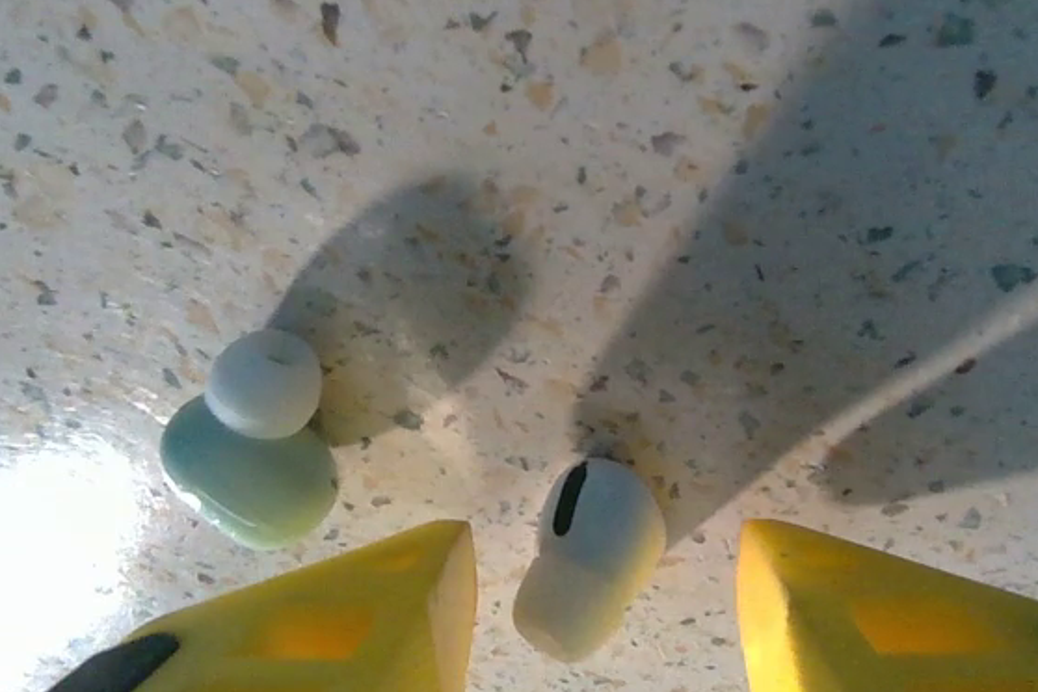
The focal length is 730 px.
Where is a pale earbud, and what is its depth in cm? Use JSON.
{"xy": [601, 529], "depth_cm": 8.4}
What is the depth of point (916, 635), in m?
0.071
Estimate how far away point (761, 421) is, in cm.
8.7
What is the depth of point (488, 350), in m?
0.085
